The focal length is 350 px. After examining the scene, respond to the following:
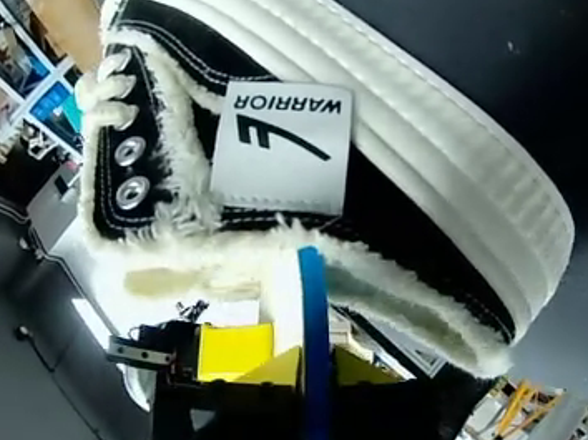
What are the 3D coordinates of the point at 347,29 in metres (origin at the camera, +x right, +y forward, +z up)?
(0.016, 0.096, 0.060)

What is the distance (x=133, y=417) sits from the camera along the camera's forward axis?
9.594ft

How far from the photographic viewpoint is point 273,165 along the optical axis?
9.2 cm

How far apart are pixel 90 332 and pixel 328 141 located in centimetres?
399.0

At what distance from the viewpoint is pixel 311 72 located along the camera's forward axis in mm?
94

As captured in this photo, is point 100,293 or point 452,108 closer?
point 452,108

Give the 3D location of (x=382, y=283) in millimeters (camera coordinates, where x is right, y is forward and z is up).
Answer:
(23, 87, -16)

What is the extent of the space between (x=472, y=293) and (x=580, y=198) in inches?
1.69

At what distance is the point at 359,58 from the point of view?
94 millimetres

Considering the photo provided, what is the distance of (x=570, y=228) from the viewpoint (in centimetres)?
8.4

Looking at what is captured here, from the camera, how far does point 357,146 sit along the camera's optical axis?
0.09m

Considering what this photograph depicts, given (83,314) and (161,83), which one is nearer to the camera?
(161,83)

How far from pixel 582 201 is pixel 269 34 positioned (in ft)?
0.35

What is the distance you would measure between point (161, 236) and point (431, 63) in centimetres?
9.1

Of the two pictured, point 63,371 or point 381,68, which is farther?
point 63,371

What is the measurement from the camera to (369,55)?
9.4cm

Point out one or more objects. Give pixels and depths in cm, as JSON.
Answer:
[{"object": "shoe", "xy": [422, 173], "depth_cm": 8.6}, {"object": "insole", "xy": [318, 308], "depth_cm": 8.7}]

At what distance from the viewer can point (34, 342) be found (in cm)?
290.1
